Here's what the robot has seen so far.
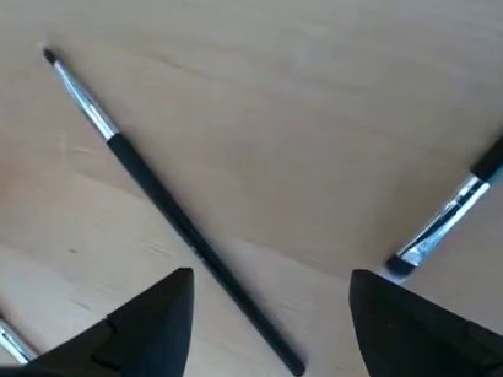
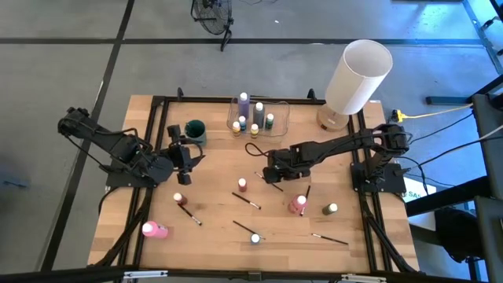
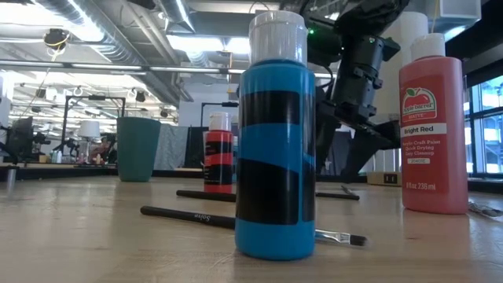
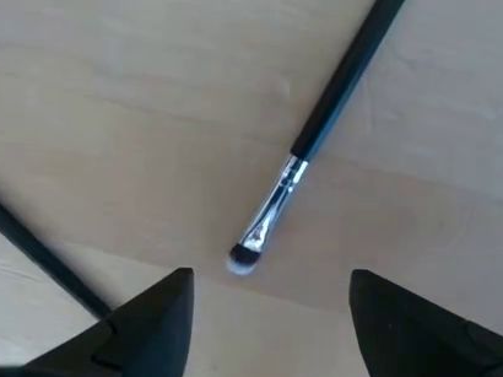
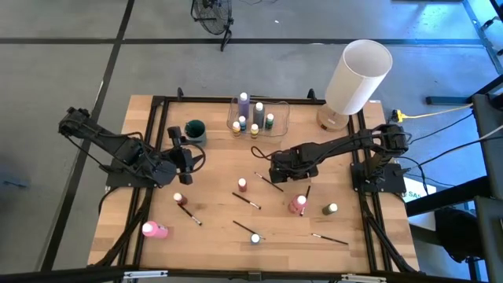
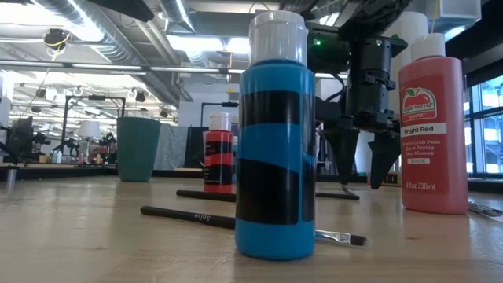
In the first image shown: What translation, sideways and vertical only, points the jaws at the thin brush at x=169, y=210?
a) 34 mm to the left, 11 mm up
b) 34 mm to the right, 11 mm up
a
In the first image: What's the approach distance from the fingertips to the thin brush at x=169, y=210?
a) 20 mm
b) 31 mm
b
